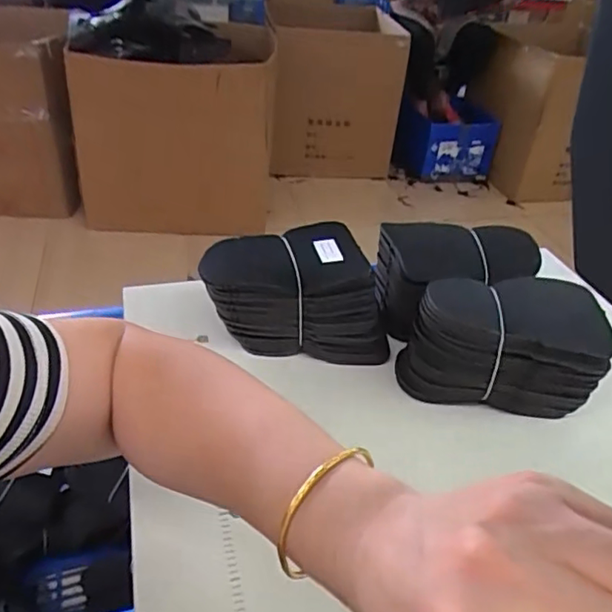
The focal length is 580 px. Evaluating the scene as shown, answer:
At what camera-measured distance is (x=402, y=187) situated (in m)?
2.71

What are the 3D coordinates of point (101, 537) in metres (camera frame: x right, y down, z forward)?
(-0.317, 0.360, 0.907)

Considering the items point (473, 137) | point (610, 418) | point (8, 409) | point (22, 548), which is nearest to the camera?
point (8, 409)

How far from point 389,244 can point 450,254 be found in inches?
3.15

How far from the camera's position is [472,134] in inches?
105.99

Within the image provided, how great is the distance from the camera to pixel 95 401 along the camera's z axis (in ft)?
1.04

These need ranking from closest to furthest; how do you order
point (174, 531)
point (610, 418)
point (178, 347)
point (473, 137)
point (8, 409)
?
point (8, 409)
point (178, 347)
point (174, 531)
point (610, 418)
point (473, 137)

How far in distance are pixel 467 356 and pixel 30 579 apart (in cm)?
78.9

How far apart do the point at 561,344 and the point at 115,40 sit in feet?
5.81

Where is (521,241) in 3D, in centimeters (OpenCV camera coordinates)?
(21.3, -6.4, 57.9)

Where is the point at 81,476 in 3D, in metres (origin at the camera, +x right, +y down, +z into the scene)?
(-0.340, 0.258, 0.883)

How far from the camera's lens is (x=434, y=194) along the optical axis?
2.70m

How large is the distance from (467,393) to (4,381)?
368 millimetres

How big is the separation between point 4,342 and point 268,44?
5.846 ft

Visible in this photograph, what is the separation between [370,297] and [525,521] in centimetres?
36.1

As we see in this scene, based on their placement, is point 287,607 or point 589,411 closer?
point 287,607

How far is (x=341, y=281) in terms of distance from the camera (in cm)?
50.9

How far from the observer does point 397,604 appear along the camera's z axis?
0.597ft

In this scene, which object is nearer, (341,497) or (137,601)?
(341,497)

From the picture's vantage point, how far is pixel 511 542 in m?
0.17

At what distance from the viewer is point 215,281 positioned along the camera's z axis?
1.634ft

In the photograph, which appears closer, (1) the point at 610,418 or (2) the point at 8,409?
(2) the point at 8,409

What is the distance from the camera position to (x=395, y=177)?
111.80 inches
